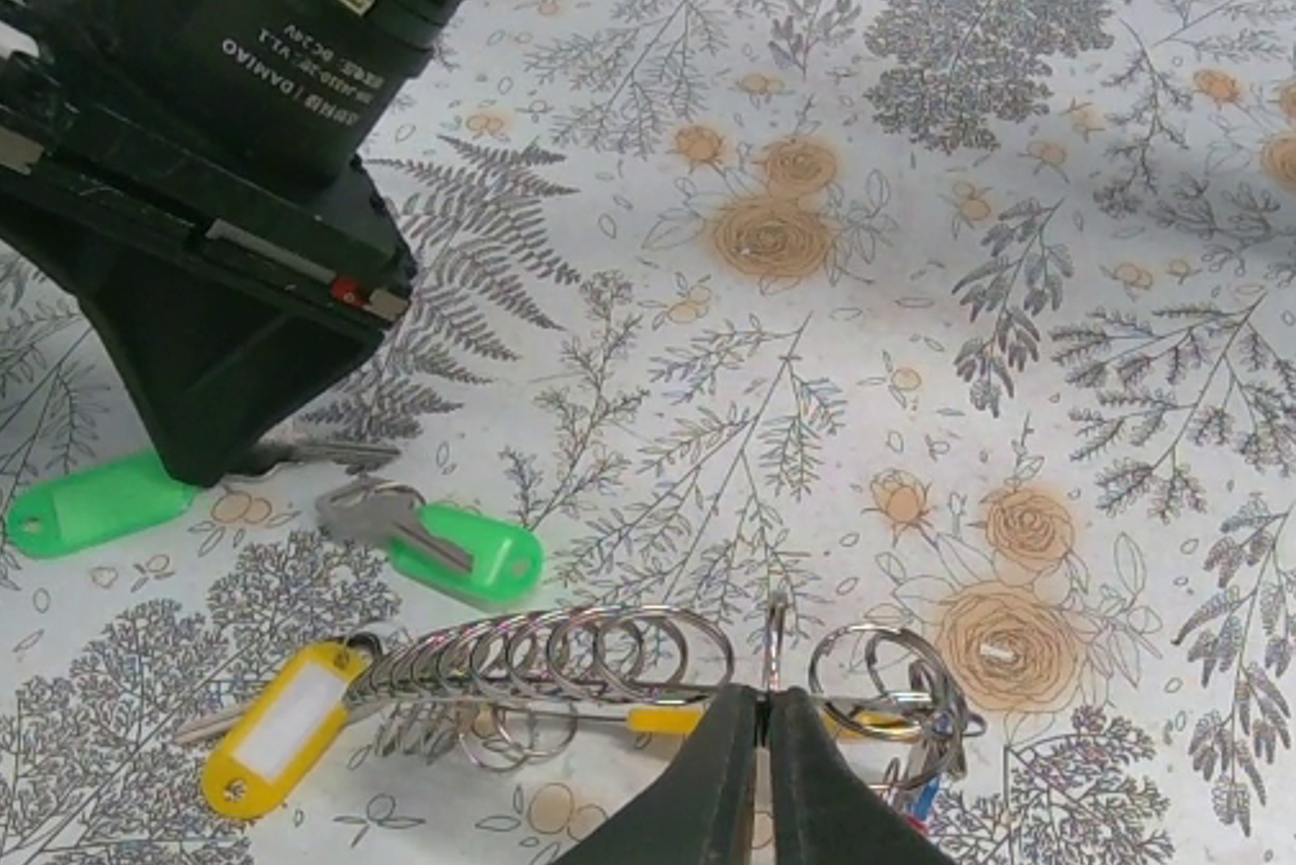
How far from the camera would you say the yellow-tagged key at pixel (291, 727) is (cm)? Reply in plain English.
Roughly 24.6 centimetres from the viewpoint.
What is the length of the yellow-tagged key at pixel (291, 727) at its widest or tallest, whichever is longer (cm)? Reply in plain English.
It's 4.9 centimetres long.
